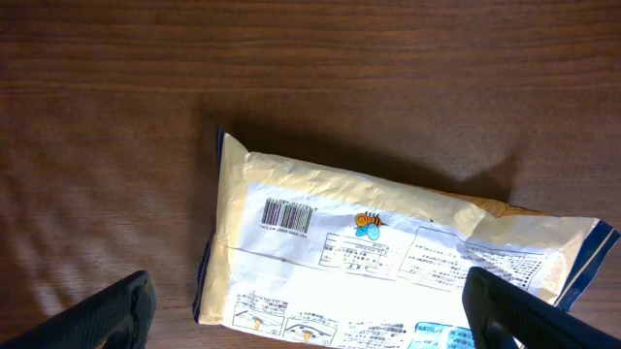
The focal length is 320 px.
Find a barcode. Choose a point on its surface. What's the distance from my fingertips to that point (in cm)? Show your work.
Where the fingertips would meet: pixel (308, 286), depth ≈ 9.5 cm
Barcode: pixel (287, 214), depth ≈ 16.5 cm
Forward = object depth - fingertip depth = 16.5 - 9.5 = 7.0 cm
Right of the fingertips ≈ -1.2 cm
Down from the fingertips ≈ -1.3 cm
Total distance = sqrt(forward^2 + right^2 + down^2) = sqrt(7.0^2 + (-1.2)^2 + (-1.3)^2) = 7.2 cm
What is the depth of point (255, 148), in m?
0.188
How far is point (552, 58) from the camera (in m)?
0.178
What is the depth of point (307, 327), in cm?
18.9
